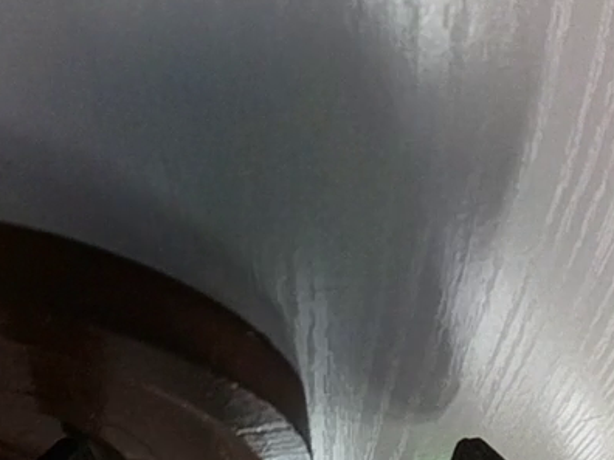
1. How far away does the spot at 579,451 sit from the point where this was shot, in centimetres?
15.0 cm
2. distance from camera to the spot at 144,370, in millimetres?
68 mm
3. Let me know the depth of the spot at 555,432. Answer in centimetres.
13.3 cm
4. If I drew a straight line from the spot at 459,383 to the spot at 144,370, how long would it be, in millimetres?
63 mm
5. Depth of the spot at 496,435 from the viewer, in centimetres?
12.5 cm
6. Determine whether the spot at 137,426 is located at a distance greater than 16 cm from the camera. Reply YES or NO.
NO
